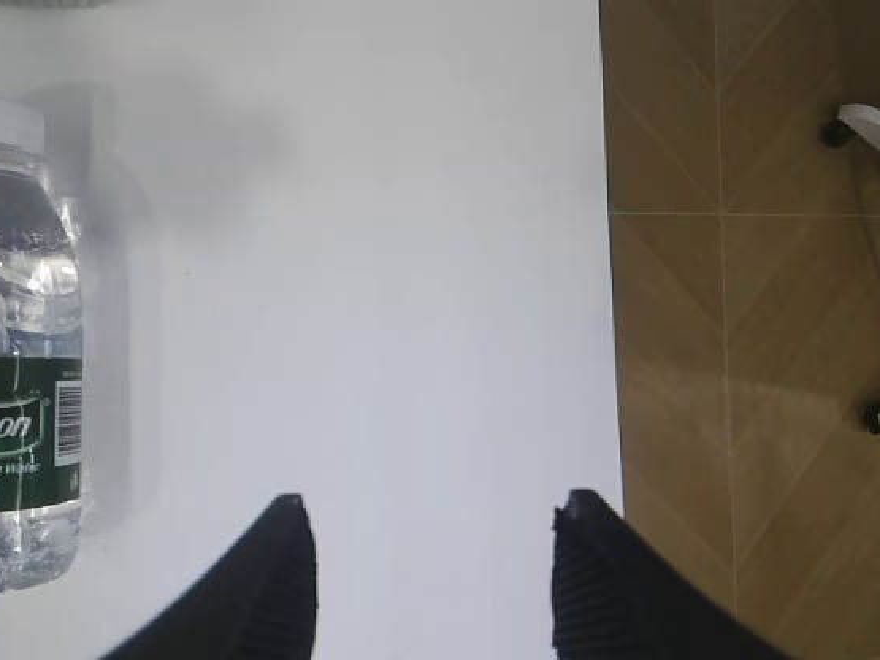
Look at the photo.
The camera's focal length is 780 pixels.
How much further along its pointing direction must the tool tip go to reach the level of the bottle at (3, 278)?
Around 167 millimeters.
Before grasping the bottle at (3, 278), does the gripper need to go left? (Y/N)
Y.
